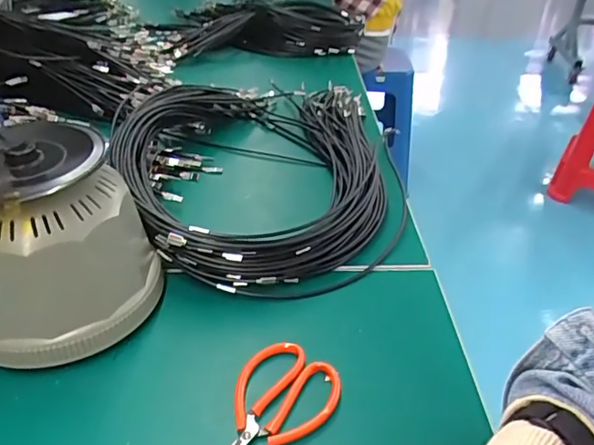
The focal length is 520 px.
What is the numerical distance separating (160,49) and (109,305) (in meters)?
0.599

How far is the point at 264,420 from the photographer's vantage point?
369mm

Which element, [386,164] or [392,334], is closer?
[392,334]

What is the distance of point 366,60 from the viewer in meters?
1.639

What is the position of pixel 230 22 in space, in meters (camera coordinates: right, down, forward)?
(-0.132, -0.399, 1.039)

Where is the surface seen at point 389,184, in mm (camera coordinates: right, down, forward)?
(109, -45, 613)

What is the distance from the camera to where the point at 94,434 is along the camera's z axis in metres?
0.363

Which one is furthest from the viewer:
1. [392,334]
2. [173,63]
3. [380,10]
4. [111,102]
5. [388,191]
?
[380,10]

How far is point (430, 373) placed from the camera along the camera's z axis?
408 millimetres

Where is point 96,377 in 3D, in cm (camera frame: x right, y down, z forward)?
(-15.3, 11.9, 40.1)

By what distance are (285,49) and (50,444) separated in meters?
0.846

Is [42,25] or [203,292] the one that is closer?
[203,292]

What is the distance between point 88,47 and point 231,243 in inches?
21.15

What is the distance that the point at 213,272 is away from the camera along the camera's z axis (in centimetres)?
46.0

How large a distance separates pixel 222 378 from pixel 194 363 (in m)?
0.029

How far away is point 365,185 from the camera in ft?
1.753

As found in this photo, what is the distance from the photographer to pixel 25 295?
448mm

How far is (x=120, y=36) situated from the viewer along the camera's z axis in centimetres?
88.6

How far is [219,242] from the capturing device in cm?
44.9

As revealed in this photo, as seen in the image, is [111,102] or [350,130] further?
[111,102]

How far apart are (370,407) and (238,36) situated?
838 mm

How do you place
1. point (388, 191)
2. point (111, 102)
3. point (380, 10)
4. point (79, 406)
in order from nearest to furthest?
point (79, 406) → point (388, 191) → point (111, 102) → point (380, 10)

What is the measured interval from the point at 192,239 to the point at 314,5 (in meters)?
0.820
